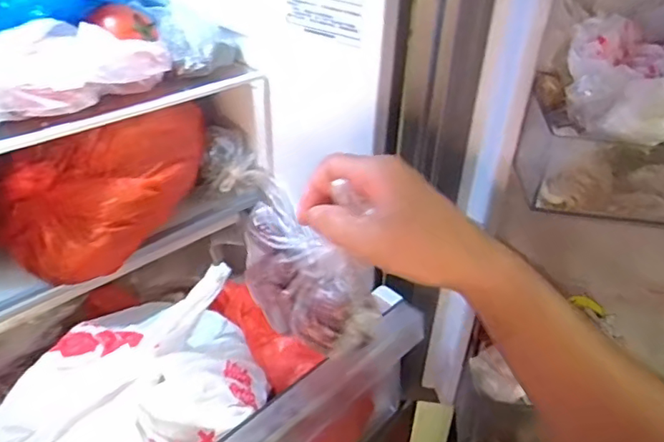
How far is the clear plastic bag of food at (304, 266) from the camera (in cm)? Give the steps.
Edge pixels: (245, 226), (370, 340)
Real size ≈ 11.5 cm
Size in the image = √((370 − 245)² + (340 − 226)²) = 169 px
Focal length ≈ 540 px
Depth = focal length × real size ÷ size in the image = 540 × 11.5 ÷ 169 = 36.7 cm
